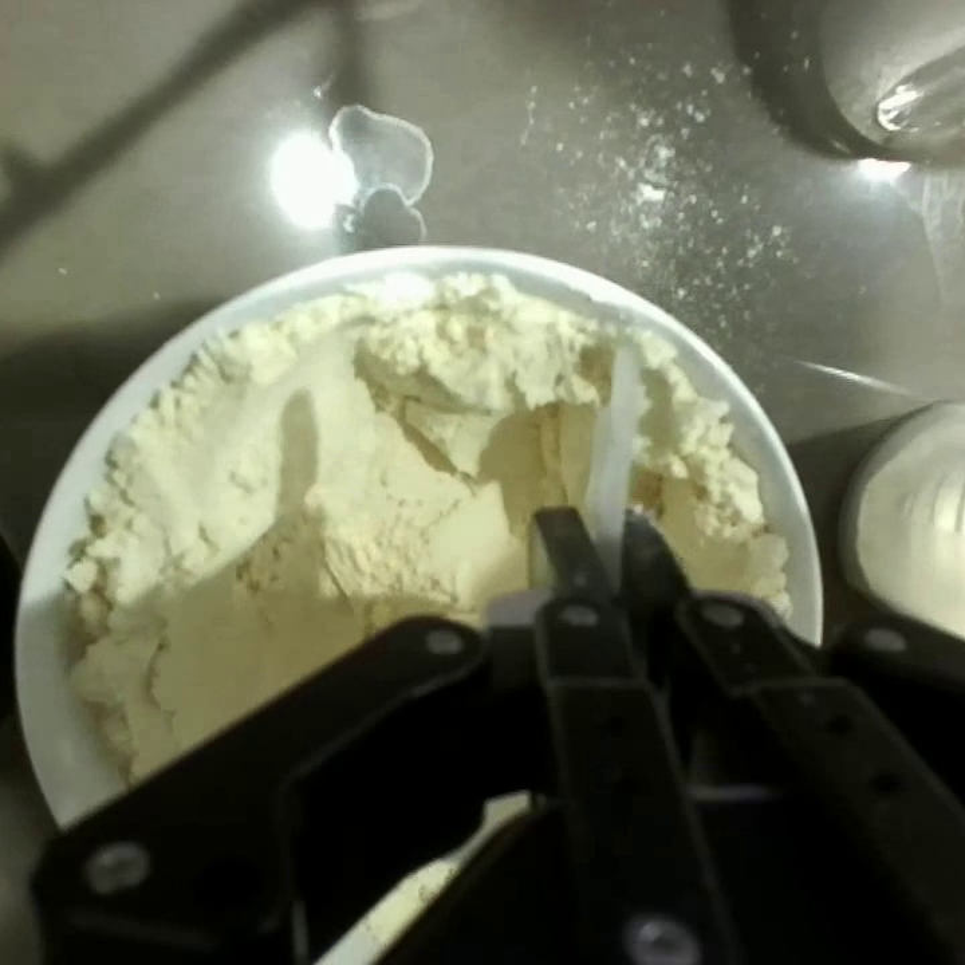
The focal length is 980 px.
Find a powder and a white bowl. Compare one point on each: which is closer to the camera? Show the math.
Powder: at (338, 471), depth ≈ 21.3 cm
White bowl: at (81, 779), depth ≈ 19.0 cm
Comparison: 19.0 < 21.3
Closer to the camera: white bowl
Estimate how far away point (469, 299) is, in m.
0.190
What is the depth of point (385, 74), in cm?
23.9
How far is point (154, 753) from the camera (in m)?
0.195
